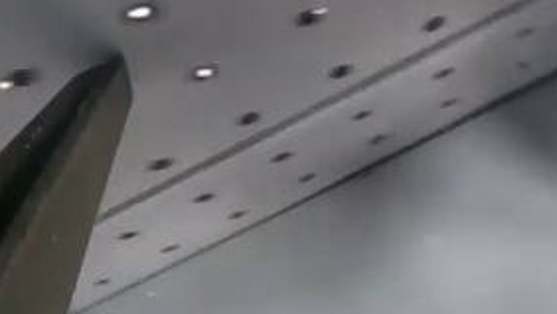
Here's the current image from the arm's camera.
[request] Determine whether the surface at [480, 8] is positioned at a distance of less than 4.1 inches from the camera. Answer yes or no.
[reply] No.
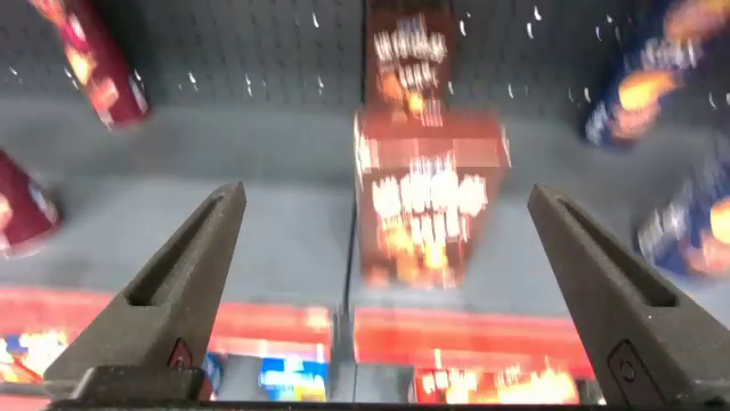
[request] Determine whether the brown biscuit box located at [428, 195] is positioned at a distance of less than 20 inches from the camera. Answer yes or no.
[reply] Yes.
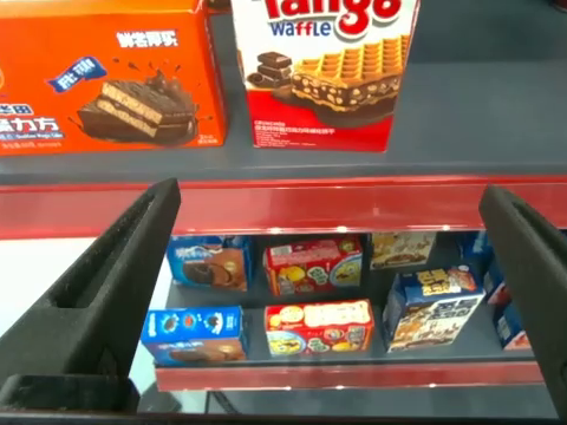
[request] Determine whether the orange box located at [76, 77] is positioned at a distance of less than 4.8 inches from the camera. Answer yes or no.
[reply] No.
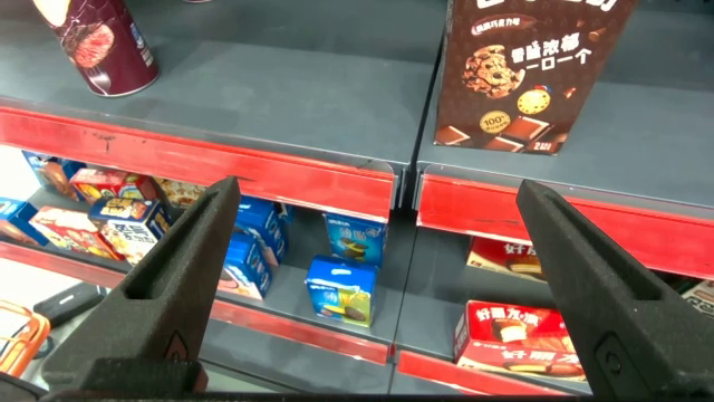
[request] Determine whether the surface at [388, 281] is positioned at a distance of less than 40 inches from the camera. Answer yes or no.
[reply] Yes.
